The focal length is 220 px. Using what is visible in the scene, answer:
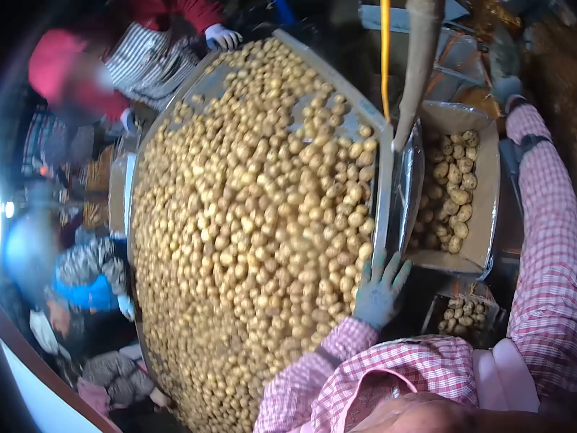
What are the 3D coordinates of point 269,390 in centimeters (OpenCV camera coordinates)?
(-4.3, 30.9, 30.7)

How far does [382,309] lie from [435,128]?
1.771 feet

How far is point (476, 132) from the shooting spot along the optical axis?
46.4 centimetres

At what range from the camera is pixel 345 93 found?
51.2 centimetres

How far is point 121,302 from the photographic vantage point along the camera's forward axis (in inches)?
27.96

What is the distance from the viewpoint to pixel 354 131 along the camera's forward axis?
1.782 feet

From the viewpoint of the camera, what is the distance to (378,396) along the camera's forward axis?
0.180 meters

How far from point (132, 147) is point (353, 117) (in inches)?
55.80

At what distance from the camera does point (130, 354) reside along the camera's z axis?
2.923ft

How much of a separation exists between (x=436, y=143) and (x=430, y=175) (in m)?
0.109

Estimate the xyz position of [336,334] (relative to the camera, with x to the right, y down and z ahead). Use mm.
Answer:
(95, 242, 400)

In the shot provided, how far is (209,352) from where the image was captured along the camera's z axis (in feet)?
2.057

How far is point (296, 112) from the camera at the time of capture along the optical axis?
0.611 metres

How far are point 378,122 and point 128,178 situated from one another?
3.512 feet

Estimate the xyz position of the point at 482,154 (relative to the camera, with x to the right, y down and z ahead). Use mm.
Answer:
(561, -199, 446)

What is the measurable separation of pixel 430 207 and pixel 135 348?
5.437 feet

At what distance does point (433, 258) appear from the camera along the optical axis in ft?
1.866

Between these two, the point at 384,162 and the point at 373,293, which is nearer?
the point at 373,293

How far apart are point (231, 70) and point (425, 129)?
72.3 cm
